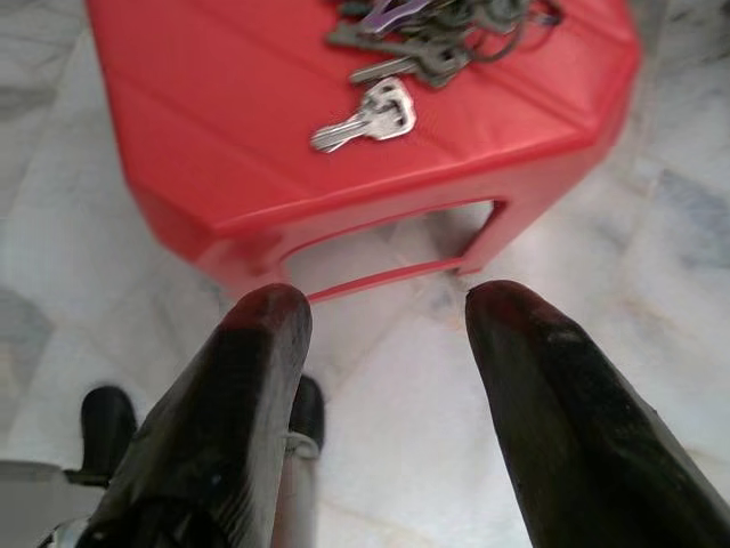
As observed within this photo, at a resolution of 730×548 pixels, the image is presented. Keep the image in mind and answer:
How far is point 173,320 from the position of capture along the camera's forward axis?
0.656 metres

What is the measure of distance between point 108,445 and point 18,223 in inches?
13.85

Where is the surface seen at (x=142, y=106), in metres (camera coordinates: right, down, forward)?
(-0.108, -0.080, 0.223)

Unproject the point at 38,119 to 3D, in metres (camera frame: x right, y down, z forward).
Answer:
(-0.493, -0.230, 0.695)

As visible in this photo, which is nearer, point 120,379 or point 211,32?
point 211,32

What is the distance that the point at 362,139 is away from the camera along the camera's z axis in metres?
0.220

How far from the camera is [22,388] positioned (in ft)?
2.118

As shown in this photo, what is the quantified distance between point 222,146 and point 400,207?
0.095 m

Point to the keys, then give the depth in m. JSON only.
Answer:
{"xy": [439, 22], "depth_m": 0.219}

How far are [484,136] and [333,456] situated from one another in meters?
0.542

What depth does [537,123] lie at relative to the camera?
22.4 cm

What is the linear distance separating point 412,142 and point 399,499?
569 mm

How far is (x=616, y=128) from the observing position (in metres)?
0.243

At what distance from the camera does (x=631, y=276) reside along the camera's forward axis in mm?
677

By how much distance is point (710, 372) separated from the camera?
66.8cm

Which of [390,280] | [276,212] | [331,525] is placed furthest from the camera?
[331,525]

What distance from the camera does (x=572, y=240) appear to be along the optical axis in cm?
67.8

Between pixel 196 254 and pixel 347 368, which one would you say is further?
pixel 347 368
